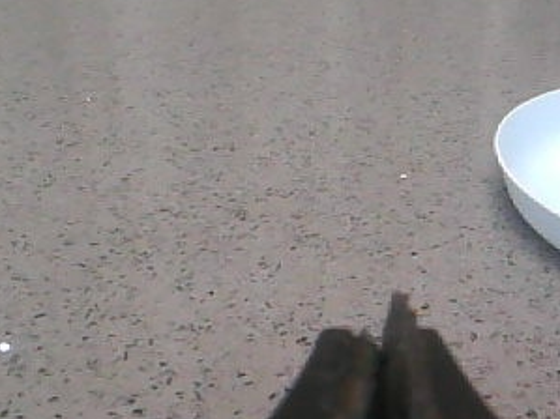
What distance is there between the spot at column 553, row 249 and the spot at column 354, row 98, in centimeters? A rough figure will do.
The segment joining the spot at column 553, row 249 and the spot at column 354, row 98 has a length of 16 centimeters.
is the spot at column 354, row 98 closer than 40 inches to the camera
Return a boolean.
true
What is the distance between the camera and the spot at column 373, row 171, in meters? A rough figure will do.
The distance from the camera to the spot at column 373, row 171 is 0.37 meters.
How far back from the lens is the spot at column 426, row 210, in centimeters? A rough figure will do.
Relative to the camera, the spot at column 426, row 210 sits at a depth of 34 centimeters.
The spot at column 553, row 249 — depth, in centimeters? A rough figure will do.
From the viewpoint of this photo, the spot at column 553, row 249 is 31 centimeters away.
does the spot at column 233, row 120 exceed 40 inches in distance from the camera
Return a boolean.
false
